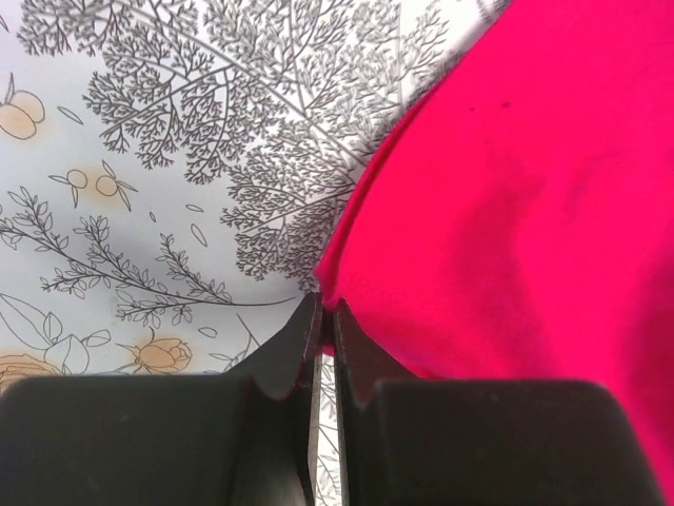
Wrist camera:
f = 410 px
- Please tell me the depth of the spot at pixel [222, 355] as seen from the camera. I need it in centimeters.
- 16.2 cm
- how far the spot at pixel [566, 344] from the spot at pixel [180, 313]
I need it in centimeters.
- 15.7 cm
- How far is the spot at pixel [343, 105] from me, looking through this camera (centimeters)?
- 13.5 cm
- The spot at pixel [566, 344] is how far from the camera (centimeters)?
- 17.2 cm
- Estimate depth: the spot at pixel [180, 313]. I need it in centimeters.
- 15.4 cm
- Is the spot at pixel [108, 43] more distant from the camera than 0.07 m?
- yes
